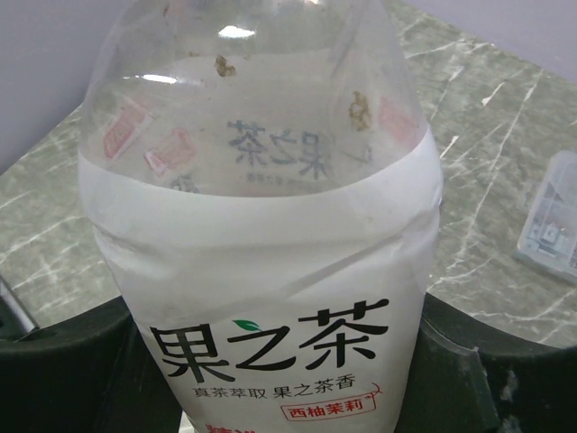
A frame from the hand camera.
distance from camera to the spot at pixel (105, 128)?
A. 1 cm B. 2 cm C. 3 cm D. 7 cm
Answer: D. 7 cm
Quick check: how far is the spot at pixel (156, 285) from the spot at pixel (167, 182)?
Answer: 2 cm.
Along the viewing direction, how far away is the spot at pixel (554, 324)?
A. 86 cm B. 41 cm
Answer: B. 41 cm
I'd like the distance from the camera to the spot at pixel (50, 317).
A. 14 cm B. 52 cm C. 27 cm
Answer: B. 52 cm
ok so the spot at pixel (167, 182) and the spot at pixel (563, 172), which one is further away from the camera in this shot
A. the spot at pixel (167, 182) B. the spot at pixel (563, 172)
Answer: B. the spot at pixel (563, 172)
